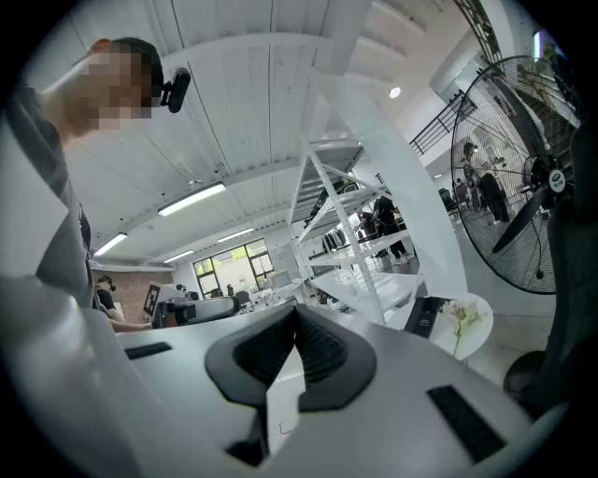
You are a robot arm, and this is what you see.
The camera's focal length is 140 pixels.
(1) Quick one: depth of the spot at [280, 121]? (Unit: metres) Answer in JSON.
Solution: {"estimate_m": 1.68}
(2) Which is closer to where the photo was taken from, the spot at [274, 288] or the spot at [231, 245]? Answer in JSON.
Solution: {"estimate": "spot at [274, 288]"}
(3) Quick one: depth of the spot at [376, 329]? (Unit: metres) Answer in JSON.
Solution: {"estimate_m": 0.06}
